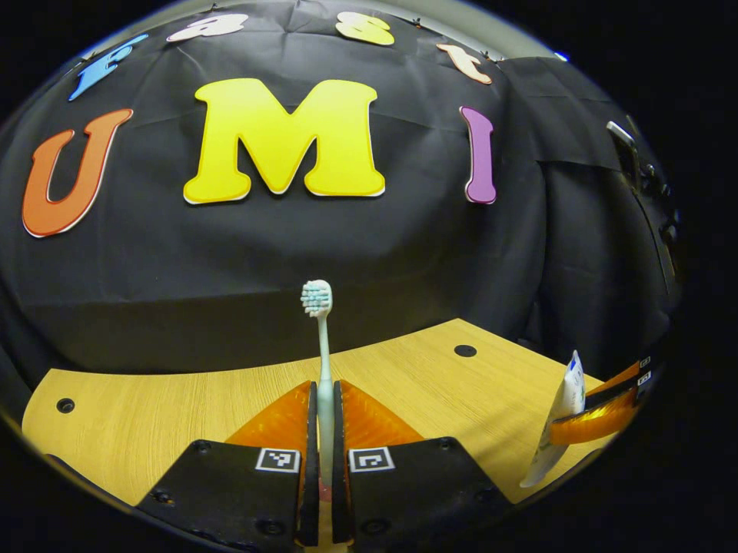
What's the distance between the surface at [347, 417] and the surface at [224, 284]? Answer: 32.9cm
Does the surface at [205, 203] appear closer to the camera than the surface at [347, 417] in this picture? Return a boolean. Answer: false
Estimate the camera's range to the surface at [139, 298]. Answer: 26.4cm
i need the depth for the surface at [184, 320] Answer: 31.3cm
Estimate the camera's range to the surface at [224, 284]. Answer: 33.6cm
